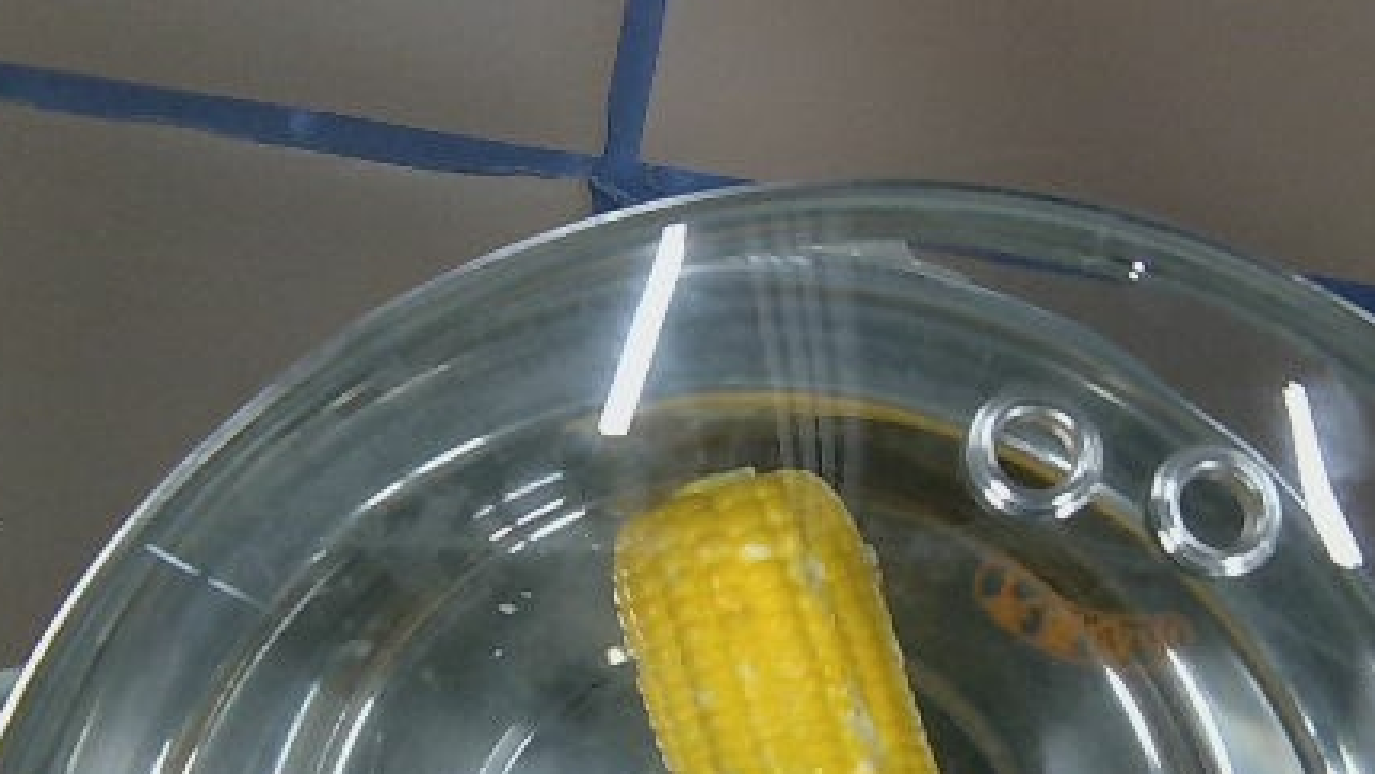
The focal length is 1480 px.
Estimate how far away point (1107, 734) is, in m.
0.287
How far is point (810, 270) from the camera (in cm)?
22.2
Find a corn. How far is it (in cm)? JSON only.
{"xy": [746, 580], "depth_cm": 26.8}
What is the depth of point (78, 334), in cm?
36.5
